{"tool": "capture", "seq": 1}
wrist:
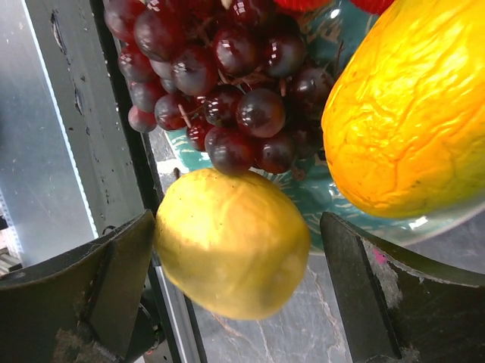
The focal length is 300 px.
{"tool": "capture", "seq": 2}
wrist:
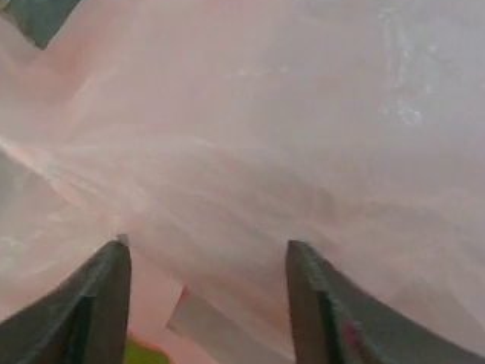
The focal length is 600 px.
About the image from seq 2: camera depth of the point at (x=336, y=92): 207 mm
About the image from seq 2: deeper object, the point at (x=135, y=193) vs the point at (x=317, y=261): the point at (x=135, y=193)
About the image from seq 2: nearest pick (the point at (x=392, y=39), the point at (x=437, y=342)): the point at (x=437, y=342)
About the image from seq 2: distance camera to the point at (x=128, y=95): 184 mm
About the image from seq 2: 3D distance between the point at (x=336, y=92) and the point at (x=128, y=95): 71 mm
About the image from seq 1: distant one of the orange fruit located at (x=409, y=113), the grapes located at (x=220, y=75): the grapes
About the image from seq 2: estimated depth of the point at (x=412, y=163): 207 mm
